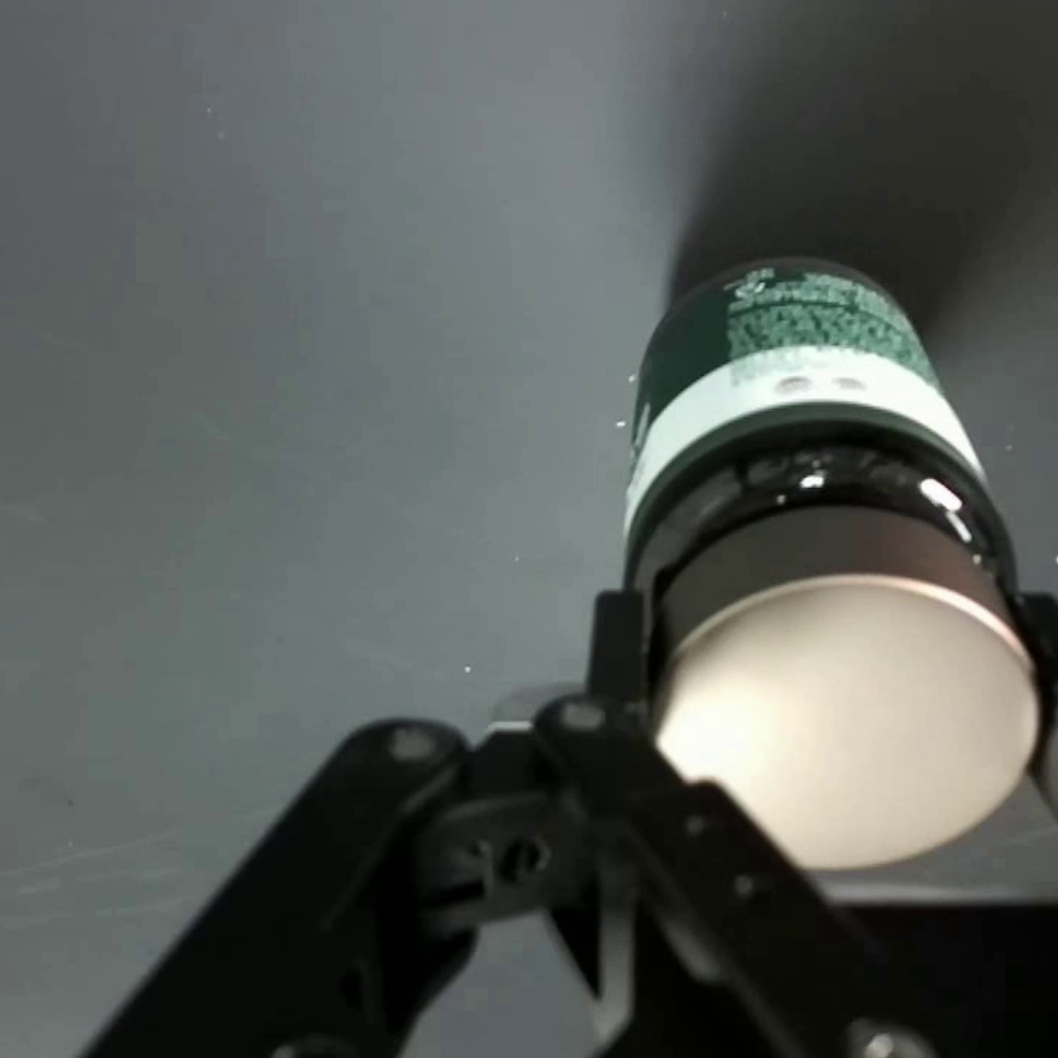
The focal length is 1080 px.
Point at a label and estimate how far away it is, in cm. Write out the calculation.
Position in the image: (782, 340)
Opposite edges: (635, 407), (927, 361)
Size in the image = √((927 - 635)² + (407 - 361)²) = 296 px
Physical size ≈ 5.7 cm
Distance from the camera = focal length × physical size / size in the image = 1080 × 5.7 / 296 = 20.8 cm
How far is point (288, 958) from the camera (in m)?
0.086
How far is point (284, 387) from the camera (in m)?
0.290
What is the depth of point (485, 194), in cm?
25.7
